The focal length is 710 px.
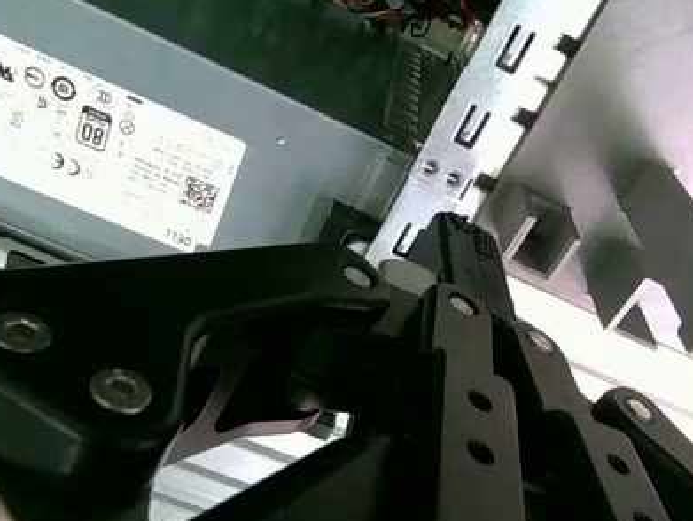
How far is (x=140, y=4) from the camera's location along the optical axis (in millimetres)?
214

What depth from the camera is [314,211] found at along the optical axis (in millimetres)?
216

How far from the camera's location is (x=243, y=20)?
24.6 centimetres

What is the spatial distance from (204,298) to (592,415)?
67 mm

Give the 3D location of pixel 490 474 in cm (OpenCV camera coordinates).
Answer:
(1.7, 2.5, 7.9)

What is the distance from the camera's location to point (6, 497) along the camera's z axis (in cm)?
7.3

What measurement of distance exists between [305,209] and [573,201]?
0.202m

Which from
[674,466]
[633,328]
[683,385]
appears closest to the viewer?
[674,466]

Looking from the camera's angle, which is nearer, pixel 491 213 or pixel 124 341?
pixel 124 341

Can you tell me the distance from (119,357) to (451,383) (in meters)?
0.042

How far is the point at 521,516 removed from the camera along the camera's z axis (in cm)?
7.4

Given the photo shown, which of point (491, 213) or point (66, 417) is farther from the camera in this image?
point (491, 213)

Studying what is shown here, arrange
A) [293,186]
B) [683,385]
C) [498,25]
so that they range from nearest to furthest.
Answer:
[498,25], [293,186], [683,385]

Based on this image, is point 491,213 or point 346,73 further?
point 491,213

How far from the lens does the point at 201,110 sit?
20.6 cm

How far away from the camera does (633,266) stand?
13.98 inches

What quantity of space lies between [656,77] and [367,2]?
0.469ft

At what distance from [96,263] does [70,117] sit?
0.433ft

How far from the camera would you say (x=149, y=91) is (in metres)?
0.205

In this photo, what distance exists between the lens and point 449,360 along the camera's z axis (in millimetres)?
99

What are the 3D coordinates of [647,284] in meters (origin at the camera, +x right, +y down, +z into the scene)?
(0.151, 0.012, 0.342)

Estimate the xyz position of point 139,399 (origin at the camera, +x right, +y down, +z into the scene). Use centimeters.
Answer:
(-2.2, 1.5, 7.7)
